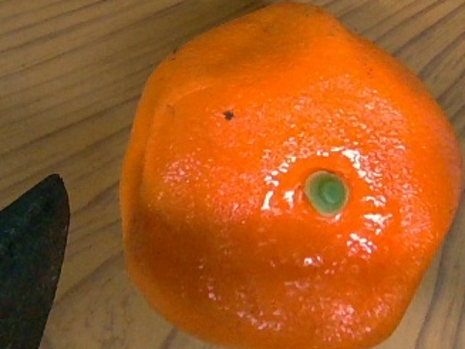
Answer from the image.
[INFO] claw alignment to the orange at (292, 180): 0.003m left, 0.005m up
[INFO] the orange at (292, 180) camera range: 0.098m
